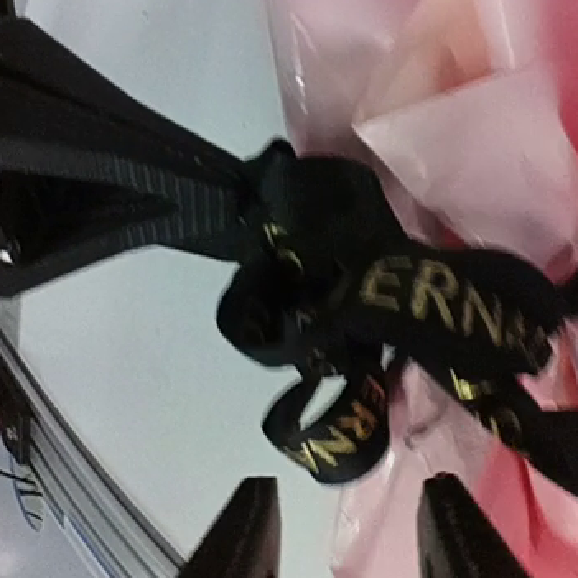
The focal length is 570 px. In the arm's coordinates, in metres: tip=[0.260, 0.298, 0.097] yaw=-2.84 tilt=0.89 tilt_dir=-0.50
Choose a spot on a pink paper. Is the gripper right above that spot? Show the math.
Pink paper: pixel (529, 17)
Spot straight below the gripper: (359, 498)
Offset right in the image: about 0.022 m
Offset up in the image: about 0.099 m
Image right, in the arm's axes = (cos(yaw), sin(yaw)) = (cos(-2.84), sin(-2.84)) = (-0.955, -0.297)
Image up, in the arm's axes = (-sin(yaw), cos(yaw)) = (0.297, -0.955)
Move = offset right * image right + offset up * image up = 0.022 * (-0.955, -0.297) + 0.099 * (0.297, -0.955) = (0.008, -0.101) m
Target = tip + move = (0.260, 0.298) + (0.008, -0.101) = (0.268, 0.197) m
Length of the move = sqrt(0.008^2 + (-0.101)^2) = 0.101 m
Lined up (within 0.02 m)? 0.101 >= 0.02, so no
